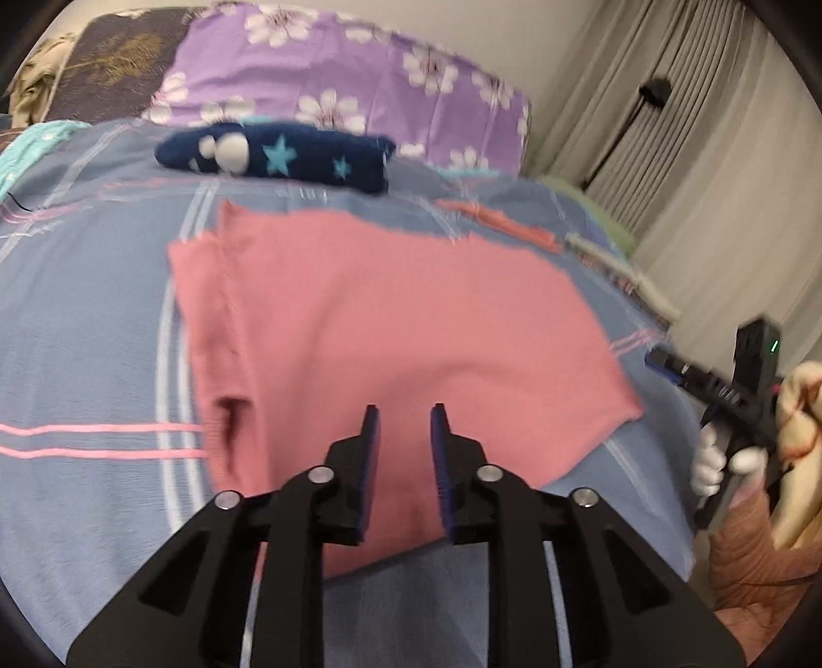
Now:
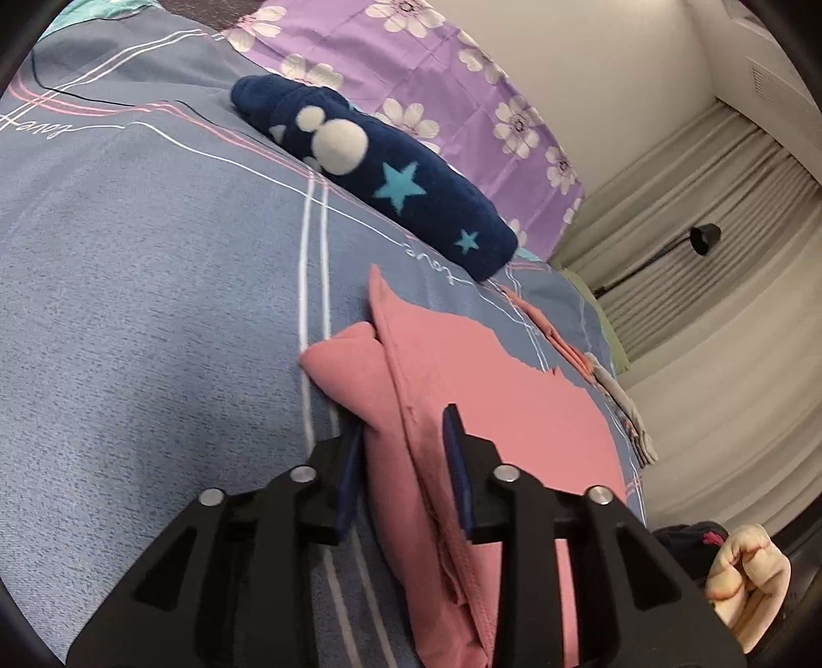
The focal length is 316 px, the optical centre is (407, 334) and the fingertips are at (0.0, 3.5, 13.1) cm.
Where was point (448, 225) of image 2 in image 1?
[326, 163]
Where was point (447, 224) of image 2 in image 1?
[325, 163]
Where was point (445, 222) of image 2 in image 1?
[323, 163]
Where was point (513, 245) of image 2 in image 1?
[380, 153]
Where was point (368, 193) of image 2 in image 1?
[264, 173]
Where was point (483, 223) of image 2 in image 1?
[347, 149]
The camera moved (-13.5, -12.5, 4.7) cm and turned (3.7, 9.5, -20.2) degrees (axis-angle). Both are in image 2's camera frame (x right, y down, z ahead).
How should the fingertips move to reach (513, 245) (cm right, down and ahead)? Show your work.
In image 1: (380, 153)
Lens distortion: noticeable, but triangulation still works here
Without the rotation = (380, 153) rotated by (-3.7, -9.5, 20.2) degrees = (389, 170)
Shift in x = 389 - 513 = -124 px
Pixels from centre = 389 - 407 = -18 px
Depth = (focal length * move right - pixels from centre * move ahead) / shift = (316 * (-13.5) - (-18) * 4.7) / (-124) = (-4266 - (-84.6)) / (-124) = -4181.4 / (-124) = 33.7 cm
Right of the camera ≈ 12.1 cm
Down from the camera ≈ -10.1 cm
Offset = (right, down, depth) - fingertips = (12.1, -10.1, 33.7) - (0.0, 3.5, 13.1) = (12.1, -13.6, 20.6) cm
If I closed now, would that point be between the fingertips? no
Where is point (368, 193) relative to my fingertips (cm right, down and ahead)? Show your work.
In image 1: (264, 173)
Lens distortion: too large to triangulate
Depth by eye ≈ 30.8 cm
Right of the camera ≈ -4.1 cm
Down from the camera ≈ -14.8 cm
Offset = (right, down, depth) - fingertips = (-4.1, -14.8, 30.8) - (0.0, 3.5, 13.1) = (-4.1, -18.3, 17.7) cm
If I closed now, would that point be between the fingertips? no
